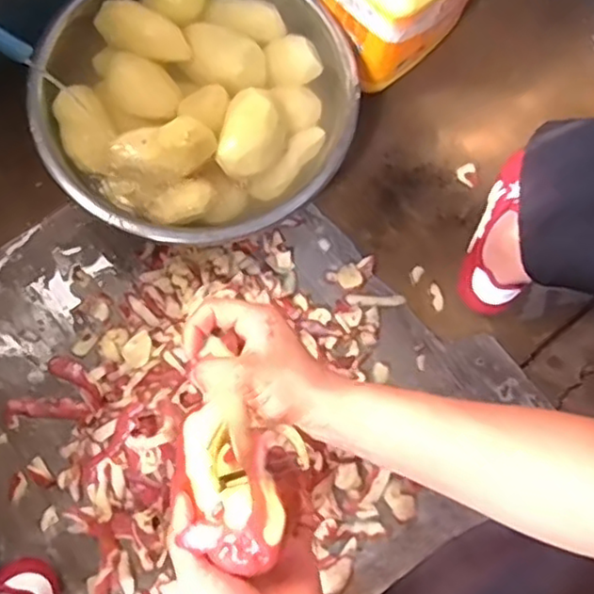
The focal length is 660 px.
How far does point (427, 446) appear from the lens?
410 mm

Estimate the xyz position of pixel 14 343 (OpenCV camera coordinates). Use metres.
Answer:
(-0.355, 0.058, 0.799)

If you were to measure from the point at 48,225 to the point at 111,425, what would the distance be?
0.913ft

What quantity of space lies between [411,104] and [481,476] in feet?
2.146

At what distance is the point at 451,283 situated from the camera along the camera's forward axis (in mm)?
874

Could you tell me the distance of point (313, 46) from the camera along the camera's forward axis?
2.728ft

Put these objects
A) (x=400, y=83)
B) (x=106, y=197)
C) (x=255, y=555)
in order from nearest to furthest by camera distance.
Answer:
1. (x=255, y=555)
2. (x=106, y=197)
3. (x=400, y=83)

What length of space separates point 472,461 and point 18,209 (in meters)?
0.691

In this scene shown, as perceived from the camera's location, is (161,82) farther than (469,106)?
No

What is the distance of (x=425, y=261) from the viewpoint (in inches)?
34.81

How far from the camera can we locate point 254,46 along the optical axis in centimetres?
81.6

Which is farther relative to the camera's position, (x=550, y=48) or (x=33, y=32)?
(x=550, y=48)

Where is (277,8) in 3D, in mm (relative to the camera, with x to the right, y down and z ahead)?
(-26, -366, 832)

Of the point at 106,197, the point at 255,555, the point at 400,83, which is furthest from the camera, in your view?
the point at 400,83

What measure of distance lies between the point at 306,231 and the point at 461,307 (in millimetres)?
225

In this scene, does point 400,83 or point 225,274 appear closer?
point 225,274

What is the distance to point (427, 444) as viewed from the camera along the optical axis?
0.410m

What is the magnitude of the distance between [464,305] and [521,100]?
35.1cm

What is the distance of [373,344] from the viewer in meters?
0.845

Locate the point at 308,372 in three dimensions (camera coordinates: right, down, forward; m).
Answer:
(0.007, 0.049, 0.427)

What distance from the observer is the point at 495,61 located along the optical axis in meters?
1.000

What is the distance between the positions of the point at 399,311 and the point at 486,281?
11.5cm

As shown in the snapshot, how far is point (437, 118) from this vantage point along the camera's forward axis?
3.130 feet
